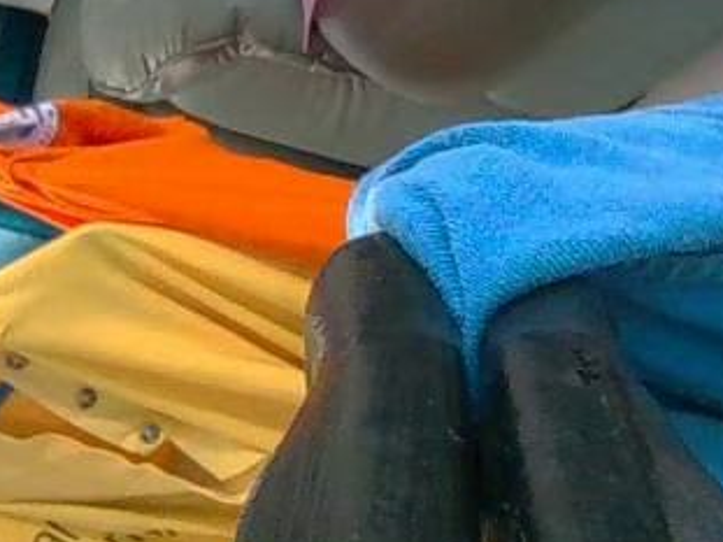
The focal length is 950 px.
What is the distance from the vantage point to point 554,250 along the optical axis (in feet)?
0.277

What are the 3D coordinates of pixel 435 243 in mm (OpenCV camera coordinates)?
(7, -3, 86)

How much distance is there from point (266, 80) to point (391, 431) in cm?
84.3

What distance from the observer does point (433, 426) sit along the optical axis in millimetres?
67

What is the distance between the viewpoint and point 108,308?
535 millimetres

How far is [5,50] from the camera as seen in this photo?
1.105 metres

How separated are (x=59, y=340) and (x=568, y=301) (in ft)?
1.596

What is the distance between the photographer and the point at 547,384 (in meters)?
0.070

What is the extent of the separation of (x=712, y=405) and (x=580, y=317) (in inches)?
1.33

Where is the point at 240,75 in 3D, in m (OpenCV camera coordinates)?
(-0.113, -0.182, 0.874)

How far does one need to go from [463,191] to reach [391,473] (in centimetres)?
3.5

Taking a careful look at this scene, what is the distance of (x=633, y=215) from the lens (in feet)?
0.297

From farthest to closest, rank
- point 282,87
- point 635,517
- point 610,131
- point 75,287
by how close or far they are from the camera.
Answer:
point 282,87, point 75,287, point 610,131, point 635,517

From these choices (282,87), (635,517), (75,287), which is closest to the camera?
(635,517)

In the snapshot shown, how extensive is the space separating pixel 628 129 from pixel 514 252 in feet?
0.112

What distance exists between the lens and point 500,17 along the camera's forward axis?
2.528 ft

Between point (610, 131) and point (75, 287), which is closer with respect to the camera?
point (610, 131)

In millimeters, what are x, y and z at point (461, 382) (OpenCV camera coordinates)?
(8, 9, 73)

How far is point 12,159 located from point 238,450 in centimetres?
21.7

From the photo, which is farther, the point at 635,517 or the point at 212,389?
the point at 212,389

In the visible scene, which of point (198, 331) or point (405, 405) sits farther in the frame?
point (198, 331)

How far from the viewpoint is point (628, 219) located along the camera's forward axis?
0.090m

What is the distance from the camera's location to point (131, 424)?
0.562 m
